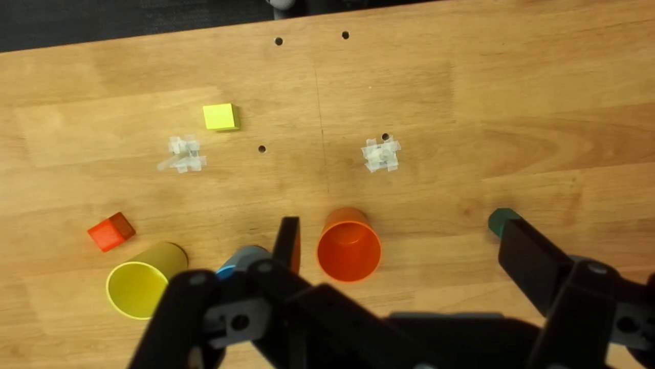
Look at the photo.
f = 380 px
Q1. In this frame rotated by 180 degrees, is the yellow block at (219, 116) to the right or left of the red block at (108, 234)?
A1. Left

Q2. After a vertical flip (top swapped with bottom), which half of the image would the red block at (108, 234) be in, left or right?
A2. Left

Q3. Which side of the orange-red cup at (349, 257), right or left as the camera sees it, would you poke so that it slides farther from the yellow cup at (136, 289)?
A3. Left

Q4. Say someone nudges the yellow block at (219, 116) straight toward the middle of the picture. Would it slide right or left?
A4. Right

Q5. Which side of the frame, left or right, is free of the yellow cup at (136, 289)?
A5. Right

